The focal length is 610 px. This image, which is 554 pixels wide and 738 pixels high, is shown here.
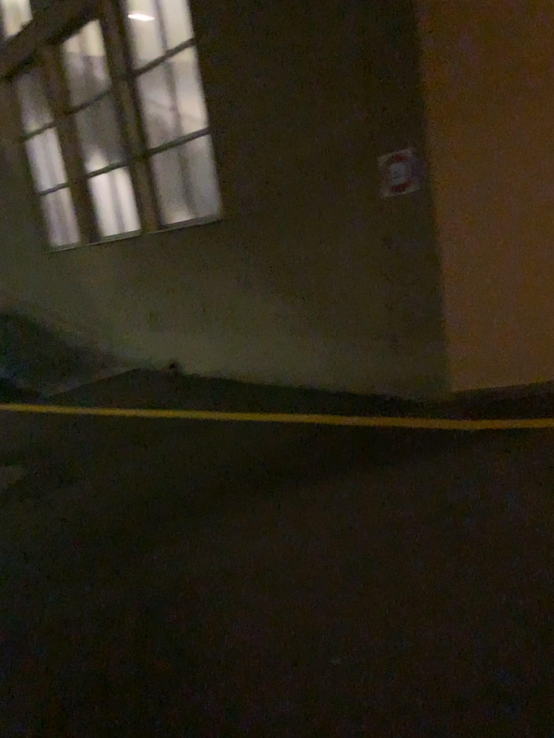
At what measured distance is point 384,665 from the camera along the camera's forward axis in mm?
2117

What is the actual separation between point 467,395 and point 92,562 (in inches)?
114

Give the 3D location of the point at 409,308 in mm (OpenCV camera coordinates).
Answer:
(996, -390, 4535)

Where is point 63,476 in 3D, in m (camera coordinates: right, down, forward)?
(-1.62, 0.88, 4.66)

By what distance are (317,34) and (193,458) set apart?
325cm

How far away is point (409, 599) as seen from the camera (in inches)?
96.7

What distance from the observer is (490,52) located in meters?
4.11

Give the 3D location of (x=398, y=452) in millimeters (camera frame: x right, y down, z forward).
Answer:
(800, 599, 3984)

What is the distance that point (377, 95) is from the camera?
4250 mm

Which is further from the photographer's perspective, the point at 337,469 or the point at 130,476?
the point at 130,476

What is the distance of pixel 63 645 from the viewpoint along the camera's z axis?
254 centimetres

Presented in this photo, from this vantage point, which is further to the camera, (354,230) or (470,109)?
(354,230)

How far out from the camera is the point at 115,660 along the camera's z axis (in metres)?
2.40

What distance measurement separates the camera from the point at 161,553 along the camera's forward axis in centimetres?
319

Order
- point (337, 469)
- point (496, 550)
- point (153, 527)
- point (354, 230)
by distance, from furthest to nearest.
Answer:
point (354, 230) → point (337, 469) → point (153, 527) → point (496, 550)

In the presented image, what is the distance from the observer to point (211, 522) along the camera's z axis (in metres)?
3.46

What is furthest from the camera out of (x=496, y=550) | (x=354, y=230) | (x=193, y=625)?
(x=354, y=230)

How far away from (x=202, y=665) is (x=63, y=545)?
1.53m

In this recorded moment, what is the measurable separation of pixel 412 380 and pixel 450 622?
2.56 meters

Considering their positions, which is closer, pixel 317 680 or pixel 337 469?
pixel 317 680

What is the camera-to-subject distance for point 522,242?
172 inches

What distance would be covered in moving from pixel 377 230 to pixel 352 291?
0.53 meters

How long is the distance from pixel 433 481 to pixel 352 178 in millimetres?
2340
